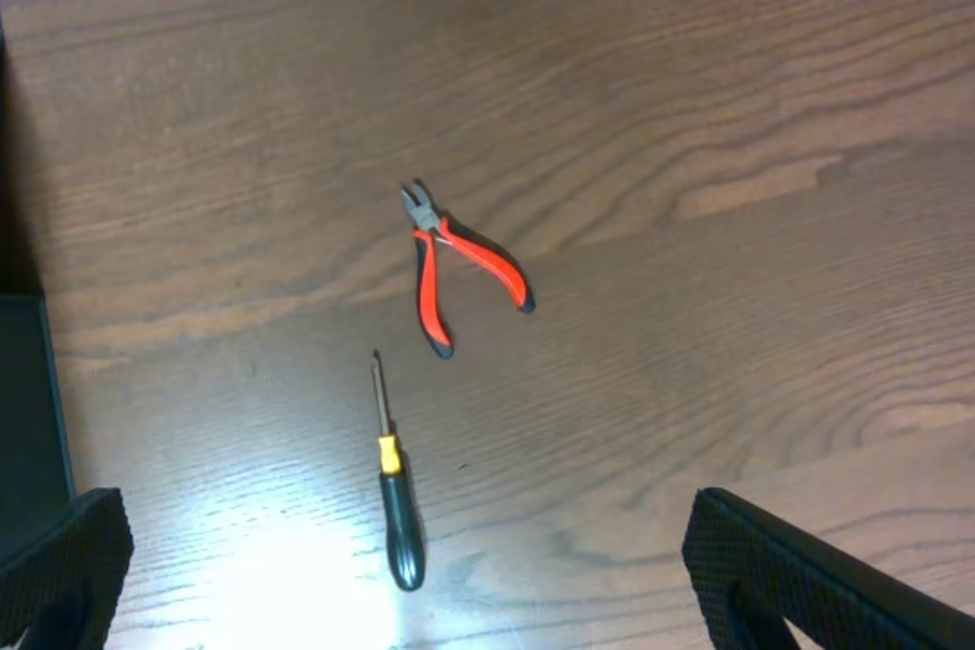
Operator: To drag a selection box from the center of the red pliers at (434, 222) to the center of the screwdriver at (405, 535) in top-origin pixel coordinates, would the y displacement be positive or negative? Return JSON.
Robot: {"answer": "positive"}
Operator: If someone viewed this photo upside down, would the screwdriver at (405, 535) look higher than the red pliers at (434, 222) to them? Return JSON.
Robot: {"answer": "yes"}
